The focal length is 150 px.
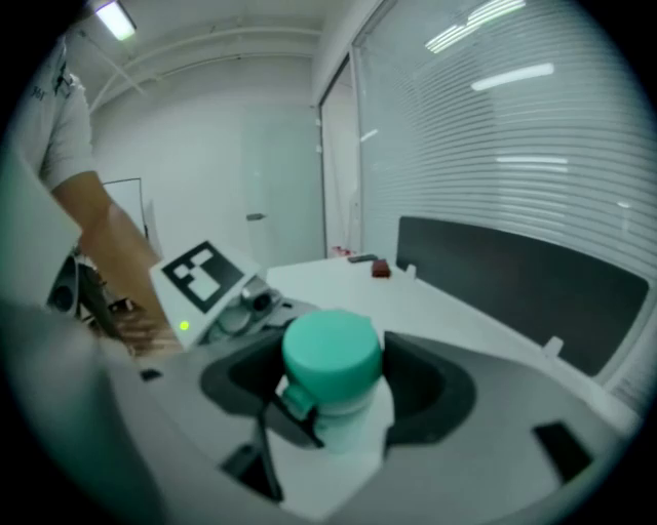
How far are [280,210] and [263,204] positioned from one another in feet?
0.71

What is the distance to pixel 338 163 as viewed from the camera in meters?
2.10

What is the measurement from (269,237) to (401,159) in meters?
1.60

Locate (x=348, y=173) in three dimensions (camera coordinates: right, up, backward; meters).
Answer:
(0.265, 1.296, -2.178)

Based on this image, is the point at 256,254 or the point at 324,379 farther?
the point at 256,254

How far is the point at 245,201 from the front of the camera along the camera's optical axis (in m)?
1.58

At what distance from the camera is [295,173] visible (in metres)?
1.65

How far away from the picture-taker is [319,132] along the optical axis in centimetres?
158.8

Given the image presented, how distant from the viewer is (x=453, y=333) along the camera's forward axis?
0.31 meters

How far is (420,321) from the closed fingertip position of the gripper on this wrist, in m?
0.39

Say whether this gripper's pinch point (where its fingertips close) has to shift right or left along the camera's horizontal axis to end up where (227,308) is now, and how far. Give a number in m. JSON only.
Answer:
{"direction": "left", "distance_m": 0.082}

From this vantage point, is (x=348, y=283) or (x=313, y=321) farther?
(x=348, y=283)

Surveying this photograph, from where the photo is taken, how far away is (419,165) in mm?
517

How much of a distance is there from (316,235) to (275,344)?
6.253 feet

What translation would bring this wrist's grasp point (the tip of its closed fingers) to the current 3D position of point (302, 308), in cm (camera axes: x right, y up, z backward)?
(-2.5, -0.3, -5.8)

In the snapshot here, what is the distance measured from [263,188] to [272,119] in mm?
867

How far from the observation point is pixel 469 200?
0.37 meters

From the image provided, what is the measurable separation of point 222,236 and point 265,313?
1.96m

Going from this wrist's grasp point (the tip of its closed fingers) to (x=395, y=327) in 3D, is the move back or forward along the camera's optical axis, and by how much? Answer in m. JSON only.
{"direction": "forward", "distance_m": 0.261}

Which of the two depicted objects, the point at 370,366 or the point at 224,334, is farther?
the point at 224,334

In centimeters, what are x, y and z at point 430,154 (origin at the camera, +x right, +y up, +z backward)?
(37.4, 39.1, -45.4)

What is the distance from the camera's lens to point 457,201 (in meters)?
0.41

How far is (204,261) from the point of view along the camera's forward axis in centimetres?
10.9

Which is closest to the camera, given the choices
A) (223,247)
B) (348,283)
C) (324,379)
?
(324,379)

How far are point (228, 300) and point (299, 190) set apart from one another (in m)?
1.85

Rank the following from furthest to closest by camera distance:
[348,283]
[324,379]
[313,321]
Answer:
[348,283] > [313,321] > [324,379]

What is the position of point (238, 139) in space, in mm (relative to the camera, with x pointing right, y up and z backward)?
(-1073, 1374, -1364)
